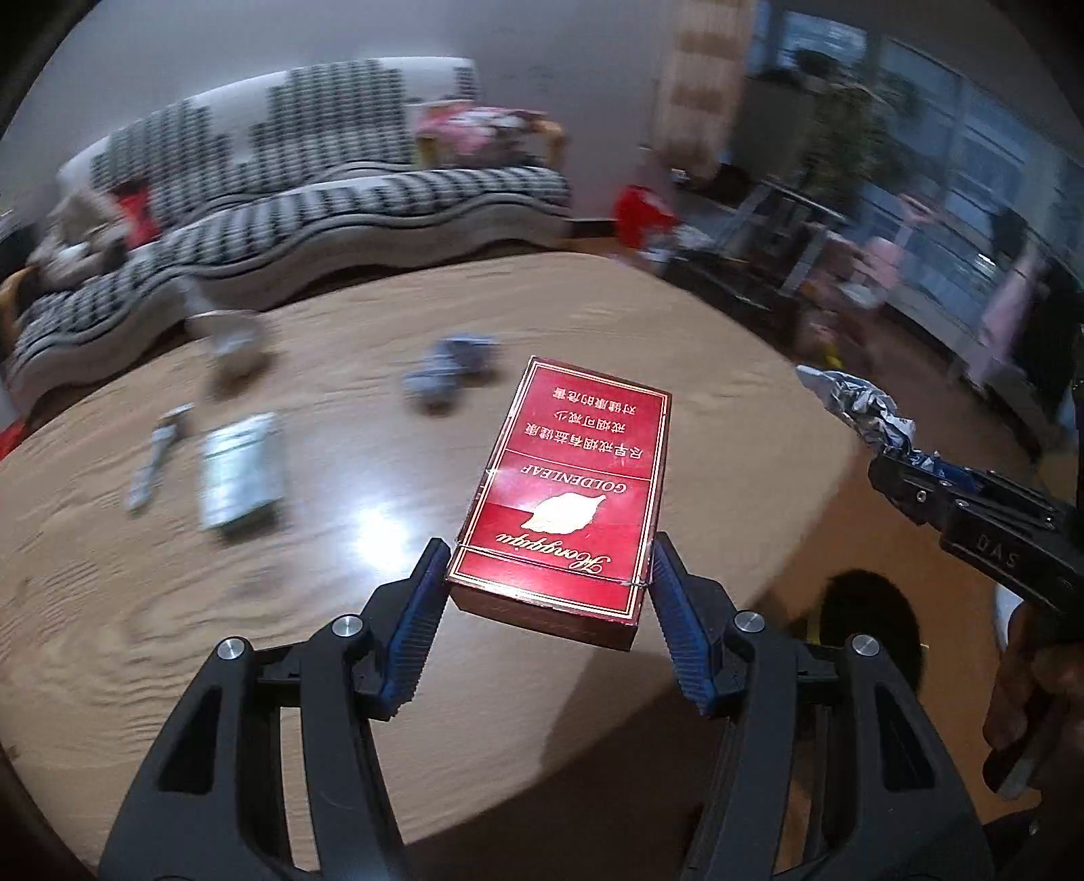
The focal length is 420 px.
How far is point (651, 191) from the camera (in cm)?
209.3
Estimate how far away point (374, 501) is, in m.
0.255
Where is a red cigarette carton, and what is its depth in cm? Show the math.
Pixel: (576, 488)
Opposite edges: (480, 480), (657, 524)
Size in the image = √((657 − 480)² + (524 − 480)²) = 182 px
Actual size ≈ 5.6 cm
Depth = focal length × actual size / size in the image = 420 × 5.6 / 182 = 12.9 cm
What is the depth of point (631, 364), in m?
0.401
